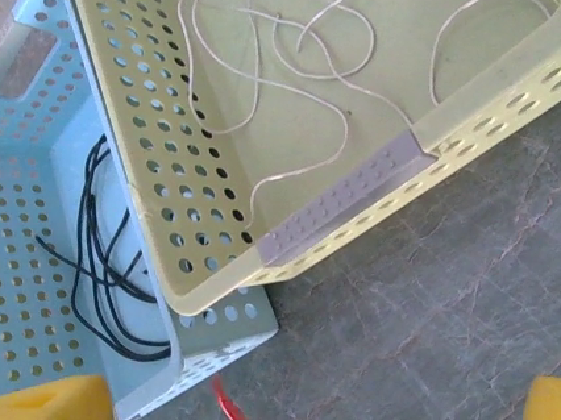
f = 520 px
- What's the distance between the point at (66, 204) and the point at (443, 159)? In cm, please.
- 38.3 cm
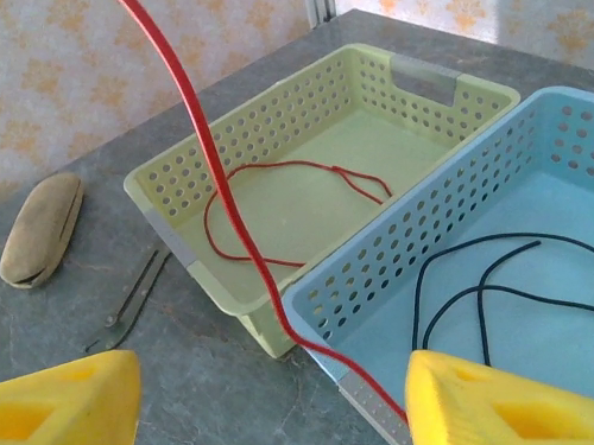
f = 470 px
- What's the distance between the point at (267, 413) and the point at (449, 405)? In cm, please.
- 27.6 cm
